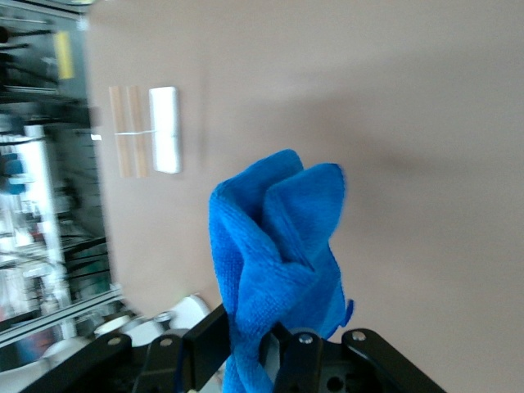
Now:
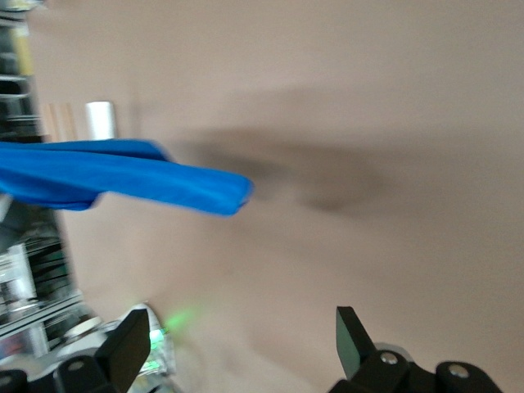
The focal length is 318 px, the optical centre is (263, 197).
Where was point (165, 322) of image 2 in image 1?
hidden
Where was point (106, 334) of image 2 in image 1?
[161, 324]
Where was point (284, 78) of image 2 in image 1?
[390, 47]
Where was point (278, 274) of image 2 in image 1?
[364, 260]
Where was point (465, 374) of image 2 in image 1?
on the gripper
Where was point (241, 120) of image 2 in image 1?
[332, 96]
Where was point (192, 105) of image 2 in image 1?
[272, 84]
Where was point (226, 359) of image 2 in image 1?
hidden
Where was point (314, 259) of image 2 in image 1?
[412, 242]
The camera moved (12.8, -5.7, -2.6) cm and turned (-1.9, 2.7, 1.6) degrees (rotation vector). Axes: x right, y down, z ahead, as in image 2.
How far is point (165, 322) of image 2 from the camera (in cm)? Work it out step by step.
Same point in image 1: hidden, so can't triangulate
Estimated depth ≈ 95.4 cm
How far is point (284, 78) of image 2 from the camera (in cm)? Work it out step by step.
Same point in image 1: (390, 47)
Lens distortion: small
Without the rotation = (390, 47) rotated by (1.9, -2.7, -1.6) degrees = (371, 33)
Shift in x = 371 − 284 = 87 px
Pixels from centre = 371 − 263 = 108 px
Depth = (focal length × move right − pixels from centre × move ahead) ÷ shift = (318 × 12.8 − 108 × (-2.6)) ÷ 87 = (4070.4 − (-280.8)) ÷ 87 = 4351.2 ÷ 87 = 50.0 cm
